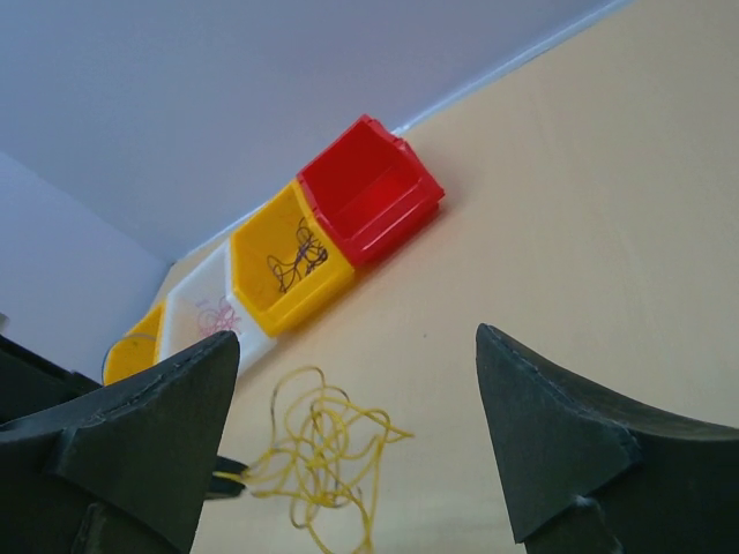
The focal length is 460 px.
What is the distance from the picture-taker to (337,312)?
1.624 feet

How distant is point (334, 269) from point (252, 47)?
1.215 feet

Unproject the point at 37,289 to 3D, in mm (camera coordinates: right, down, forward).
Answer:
(-587, 15, 791)

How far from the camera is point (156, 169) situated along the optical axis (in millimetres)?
812

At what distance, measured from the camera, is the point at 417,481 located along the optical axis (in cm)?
31.6

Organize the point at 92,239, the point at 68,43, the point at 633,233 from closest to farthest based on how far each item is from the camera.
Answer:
the point at 633,233 → the point at 68,43 → the point at 92,239

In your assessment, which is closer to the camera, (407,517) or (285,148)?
(407,517)

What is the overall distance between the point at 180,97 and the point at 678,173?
67.0 centimetres

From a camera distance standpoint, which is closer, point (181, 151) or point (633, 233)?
point (633, 233)

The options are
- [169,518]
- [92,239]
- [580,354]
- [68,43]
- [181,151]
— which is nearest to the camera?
[169,518]

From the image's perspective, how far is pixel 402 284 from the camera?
45.5cm

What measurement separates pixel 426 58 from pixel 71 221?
2.407 feet

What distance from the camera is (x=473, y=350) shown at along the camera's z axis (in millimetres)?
353

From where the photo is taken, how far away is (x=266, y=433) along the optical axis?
44.9 centimetres

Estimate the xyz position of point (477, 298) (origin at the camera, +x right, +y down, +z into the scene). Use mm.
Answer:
(89, 15, 383)

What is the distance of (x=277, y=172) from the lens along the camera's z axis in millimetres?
789

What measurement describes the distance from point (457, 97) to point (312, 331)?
0.386m

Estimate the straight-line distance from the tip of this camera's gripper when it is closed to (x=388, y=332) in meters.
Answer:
0.278

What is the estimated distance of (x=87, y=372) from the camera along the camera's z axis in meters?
0.807

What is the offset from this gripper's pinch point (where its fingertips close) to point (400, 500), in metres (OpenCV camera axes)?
(0.025, 0.134, 0.167)

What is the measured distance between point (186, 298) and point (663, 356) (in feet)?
1.818

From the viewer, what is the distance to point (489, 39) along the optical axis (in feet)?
1.931

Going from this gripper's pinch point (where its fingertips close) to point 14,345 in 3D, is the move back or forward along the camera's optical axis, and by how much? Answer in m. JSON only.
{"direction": "forward", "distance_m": 0.038}

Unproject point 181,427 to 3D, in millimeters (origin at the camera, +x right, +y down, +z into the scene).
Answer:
(-44, 34, 104)

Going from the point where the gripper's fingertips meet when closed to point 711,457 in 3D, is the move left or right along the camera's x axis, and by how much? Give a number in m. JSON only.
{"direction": "right", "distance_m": 0.040}

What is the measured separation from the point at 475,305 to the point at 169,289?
0.696m

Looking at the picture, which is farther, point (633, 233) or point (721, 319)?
point (633, 233)
